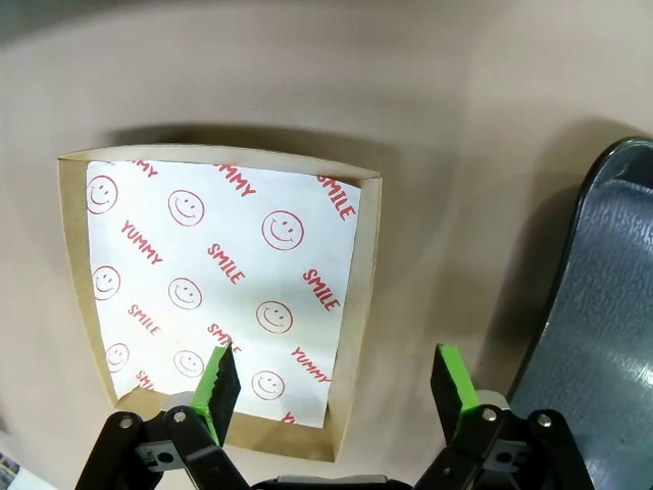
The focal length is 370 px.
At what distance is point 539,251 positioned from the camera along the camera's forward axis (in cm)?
14.4

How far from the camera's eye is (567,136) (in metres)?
0.123

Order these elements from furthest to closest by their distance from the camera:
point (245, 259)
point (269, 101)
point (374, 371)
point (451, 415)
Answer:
point (374, 371), point (245, 259), point (269, 101), point (451, 415)

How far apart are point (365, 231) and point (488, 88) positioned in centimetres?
7.2

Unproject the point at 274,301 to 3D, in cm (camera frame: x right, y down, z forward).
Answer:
(-2.5, 2.1, 15.9)

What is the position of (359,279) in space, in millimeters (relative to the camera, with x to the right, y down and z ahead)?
(11, 10, 143)

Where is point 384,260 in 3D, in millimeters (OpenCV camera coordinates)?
(22, 3, 153)

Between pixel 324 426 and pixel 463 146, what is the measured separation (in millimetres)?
150

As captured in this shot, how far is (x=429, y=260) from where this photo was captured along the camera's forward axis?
0.495 feet

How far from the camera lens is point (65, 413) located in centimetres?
23.6

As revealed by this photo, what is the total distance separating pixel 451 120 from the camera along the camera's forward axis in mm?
128

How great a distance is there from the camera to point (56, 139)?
5.62 inches

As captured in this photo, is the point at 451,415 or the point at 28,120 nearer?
the point at 451,415

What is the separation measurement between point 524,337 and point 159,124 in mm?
193

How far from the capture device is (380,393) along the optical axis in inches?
7.10

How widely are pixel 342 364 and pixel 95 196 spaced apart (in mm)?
135

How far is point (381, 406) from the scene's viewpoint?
0.184 metres

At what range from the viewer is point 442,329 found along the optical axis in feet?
0.536

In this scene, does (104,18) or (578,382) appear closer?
(104,18)

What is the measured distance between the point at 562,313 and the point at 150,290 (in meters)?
0.196

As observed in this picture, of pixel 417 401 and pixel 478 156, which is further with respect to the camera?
pixel 417 401

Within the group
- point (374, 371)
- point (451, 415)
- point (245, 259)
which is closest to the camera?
point (451, 415)

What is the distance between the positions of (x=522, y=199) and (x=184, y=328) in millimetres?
165
